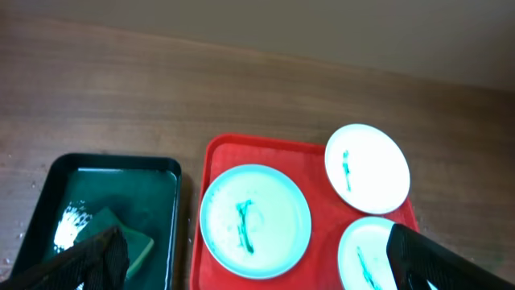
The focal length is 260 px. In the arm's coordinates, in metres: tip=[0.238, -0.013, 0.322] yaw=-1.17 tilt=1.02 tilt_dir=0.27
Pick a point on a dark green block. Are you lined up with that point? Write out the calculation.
Dark green block: pixel (139, 241)
Spot straight below the gripper: (208, 287)
Error right in the image ≈ -0.103 m
Error up in the image ≈ 0.054 m
Image right, in the arm's axes = (cos(yaw), sin(yaw)) = (cos(-1.17), sin(-1.17)) = (0.390, -0.921)
Image up, in the arm's axes = (-sin(yaw), cos(yaw)) = (0.921, 0.390)
Move = error right · image right + error up · image up = -0.103 · (0.390, -0.921) + 0.054 · (0.921, 0.390) = (0.010, 0.116) m
Goal = tip + move = (0.238, -0.013) + (0.010, 0.116) = (0.248, 0.103) m
Distance to move = √(0.010² + 0.116²) = 0.116 m
Lined up (within 0.02 m)? 0.116 ≥ 0.02, so no
